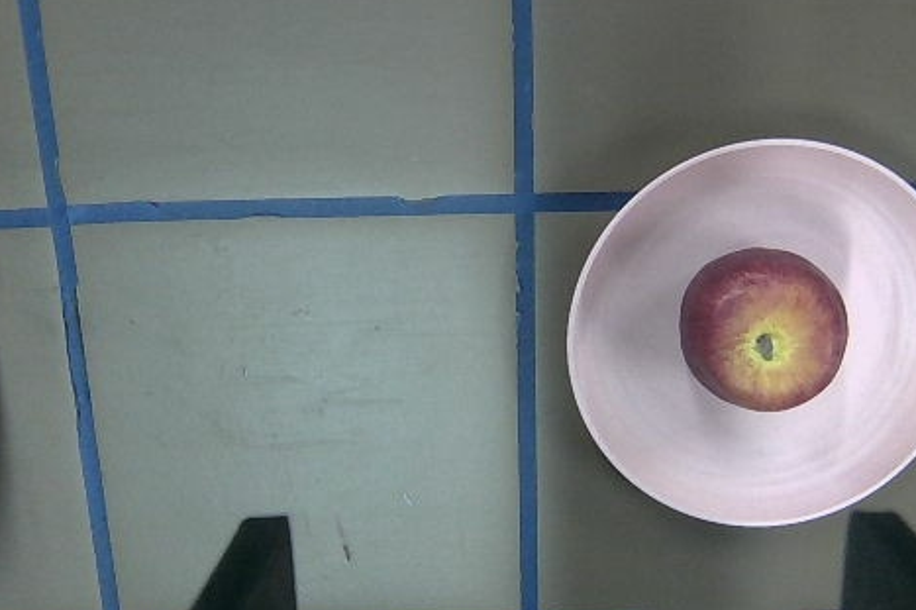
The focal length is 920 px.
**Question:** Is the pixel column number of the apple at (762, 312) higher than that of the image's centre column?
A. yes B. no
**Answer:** A

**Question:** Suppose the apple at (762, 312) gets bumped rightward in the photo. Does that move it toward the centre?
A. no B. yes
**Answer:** A

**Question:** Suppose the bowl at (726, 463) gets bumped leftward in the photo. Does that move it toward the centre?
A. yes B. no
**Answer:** A

